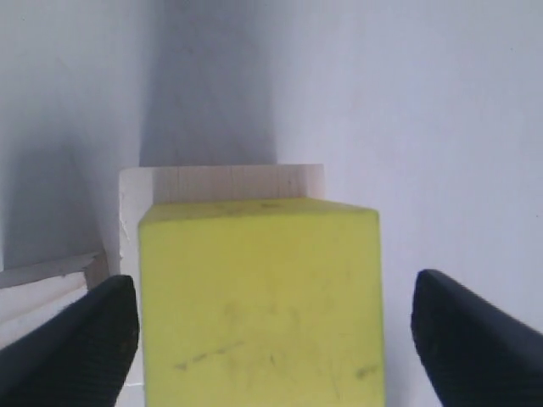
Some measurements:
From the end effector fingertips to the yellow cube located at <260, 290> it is 2.2 centimeters.
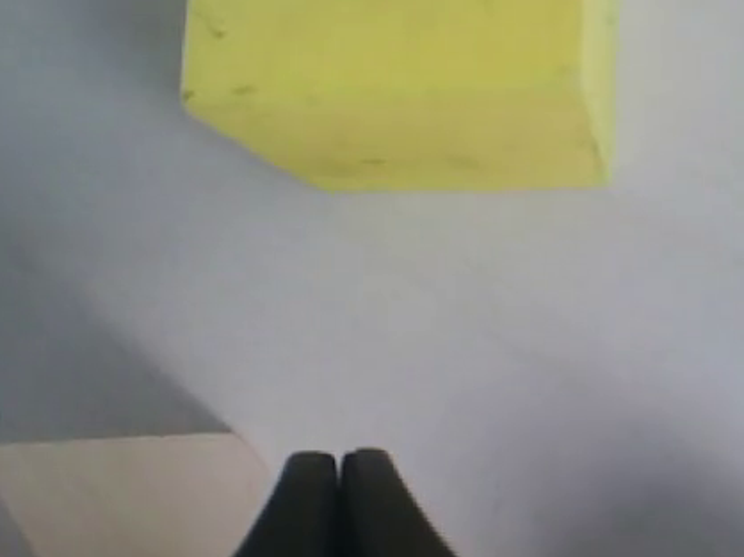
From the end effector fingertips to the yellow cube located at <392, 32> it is 6.8 centimeters.
